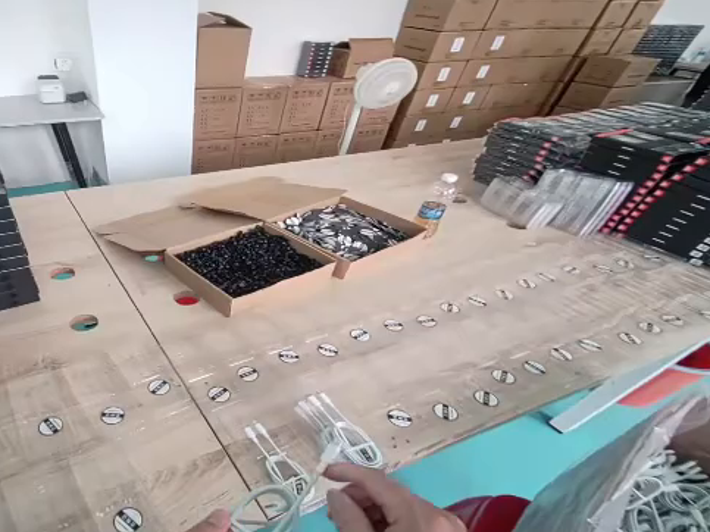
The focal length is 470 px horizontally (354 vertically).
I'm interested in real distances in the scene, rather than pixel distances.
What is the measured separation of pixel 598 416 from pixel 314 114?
8.248ft

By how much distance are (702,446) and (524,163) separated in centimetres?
101.4

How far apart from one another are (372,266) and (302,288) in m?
0.199

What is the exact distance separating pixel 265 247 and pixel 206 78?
6.315 ft

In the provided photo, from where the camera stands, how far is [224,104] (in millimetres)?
2591

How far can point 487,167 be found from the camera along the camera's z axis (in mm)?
1752

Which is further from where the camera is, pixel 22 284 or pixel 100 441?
pixel 22 284

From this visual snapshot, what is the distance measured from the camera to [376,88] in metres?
2.346

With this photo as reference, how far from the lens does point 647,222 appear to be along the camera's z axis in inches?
60.44

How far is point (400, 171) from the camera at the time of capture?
5.701ft

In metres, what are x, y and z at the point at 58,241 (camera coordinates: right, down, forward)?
(-0.702, -0.078, 0.991)

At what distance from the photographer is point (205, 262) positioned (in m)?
0.981

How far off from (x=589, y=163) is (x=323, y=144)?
1861 millimetres

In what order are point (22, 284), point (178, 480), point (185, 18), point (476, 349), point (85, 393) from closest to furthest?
point (178, 480) → point (85, 393) → point (22, 284) → point (476, 349) → point (185, 18)

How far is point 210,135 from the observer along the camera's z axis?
2.629 metres

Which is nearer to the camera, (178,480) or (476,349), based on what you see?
(178,480)

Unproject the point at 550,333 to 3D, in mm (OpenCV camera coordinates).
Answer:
(350, 169, 1102)

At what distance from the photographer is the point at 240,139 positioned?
109.40 inches

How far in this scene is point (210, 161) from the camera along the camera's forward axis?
9.287 ft

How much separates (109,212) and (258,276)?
1.772 feet

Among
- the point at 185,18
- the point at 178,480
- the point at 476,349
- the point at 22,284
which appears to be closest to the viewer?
the point at 178,480

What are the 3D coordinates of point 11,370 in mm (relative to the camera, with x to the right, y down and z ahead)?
(-560, 241, 665)

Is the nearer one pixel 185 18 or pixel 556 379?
pixel 556 379
